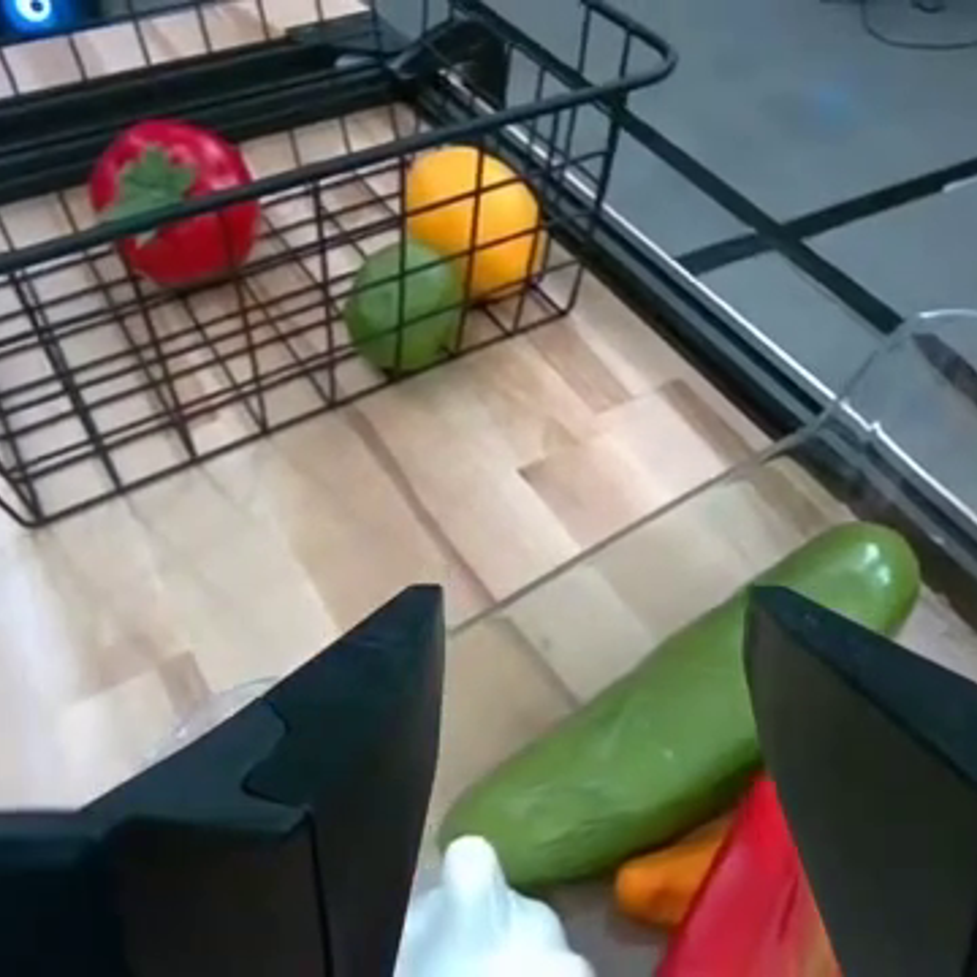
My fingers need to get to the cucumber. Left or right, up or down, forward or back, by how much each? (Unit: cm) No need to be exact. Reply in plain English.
The move that takes the tool tip to the cucumber, in its own frame, is 2 centimeters to the right, 9 centimeters down and 9 centimeters forward.
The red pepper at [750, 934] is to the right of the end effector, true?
Yep
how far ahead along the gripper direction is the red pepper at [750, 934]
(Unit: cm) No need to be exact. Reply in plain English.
Looking down the gripper's axis, the fingertips are behind the red pepper at [750, 934] by 5 centimeters.
